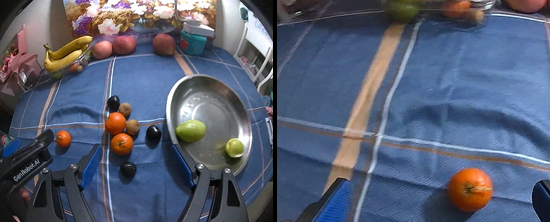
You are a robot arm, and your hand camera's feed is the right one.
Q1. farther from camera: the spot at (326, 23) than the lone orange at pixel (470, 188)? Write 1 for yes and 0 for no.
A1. 1

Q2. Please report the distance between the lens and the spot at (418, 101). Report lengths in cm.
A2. 23.3 cm

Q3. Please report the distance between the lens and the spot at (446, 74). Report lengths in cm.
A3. 24.8 cm

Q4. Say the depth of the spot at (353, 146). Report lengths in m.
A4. 0.224 m

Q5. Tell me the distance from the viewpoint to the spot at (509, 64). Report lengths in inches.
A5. 9.4 in

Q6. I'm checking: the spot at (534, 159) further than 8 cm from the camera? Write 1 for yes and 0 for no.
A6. 1

